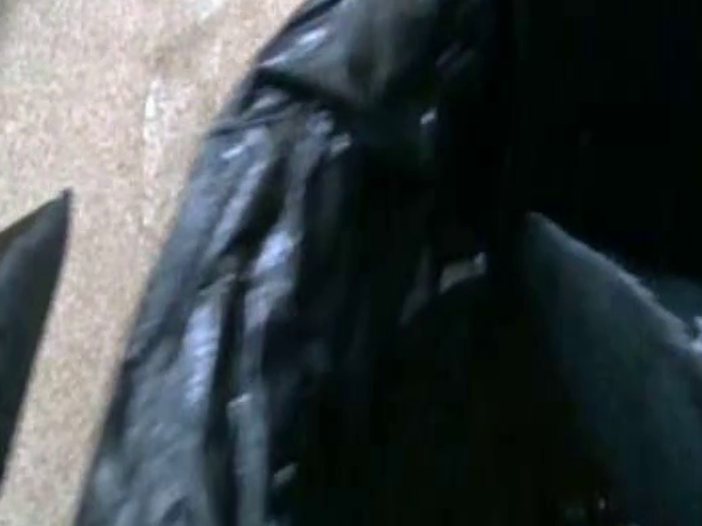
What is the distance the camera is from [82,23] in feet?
1.590

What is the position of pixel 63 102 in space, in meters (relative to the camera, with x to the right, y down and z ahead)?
(-0.211, -0.089, 0.453)

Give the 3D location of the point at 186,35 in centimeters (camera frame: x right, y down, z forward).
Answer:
(-12.5, -13.0, 48.3)

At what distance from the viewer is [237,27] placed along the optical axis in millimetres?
487

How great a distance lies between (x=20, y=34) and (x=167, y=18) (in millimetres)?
118

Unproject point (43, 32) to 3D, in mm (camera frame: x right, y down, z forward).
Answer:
(-241, -136, 480)

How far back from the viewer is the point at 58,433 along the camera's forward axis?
0.357 metres

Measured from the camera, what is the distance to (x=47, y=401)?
0.364 meters

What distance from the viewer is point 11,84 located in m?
0.458

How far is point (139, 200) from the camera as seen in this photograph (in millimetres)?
422

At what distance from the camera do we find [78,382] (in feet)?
1.214

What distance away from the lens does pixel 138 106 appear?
0.454 meters

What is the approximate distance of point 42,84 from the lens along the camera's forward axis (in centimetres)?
45.9

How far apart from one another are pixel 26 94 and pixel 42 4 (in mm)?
72
